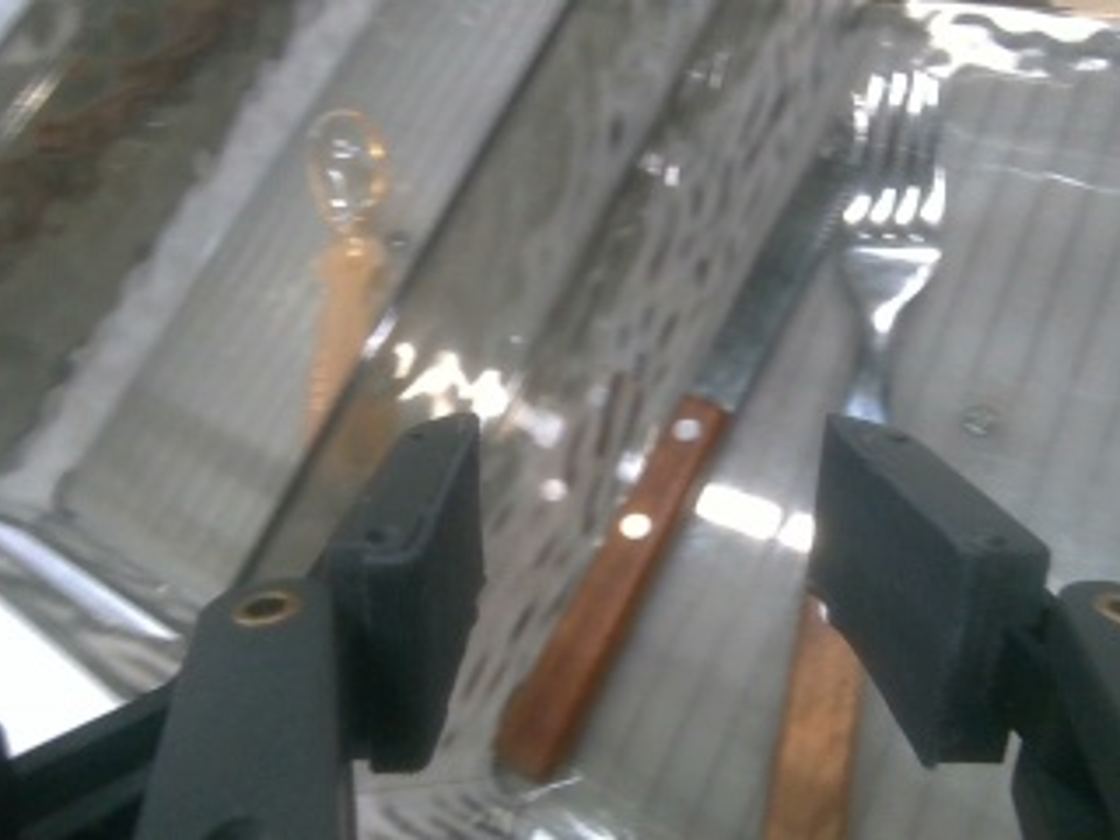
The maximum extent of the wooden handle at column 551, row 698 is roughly 100 millimeters.
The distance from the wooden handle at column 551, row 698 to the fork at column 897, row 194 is 162 millimeters.
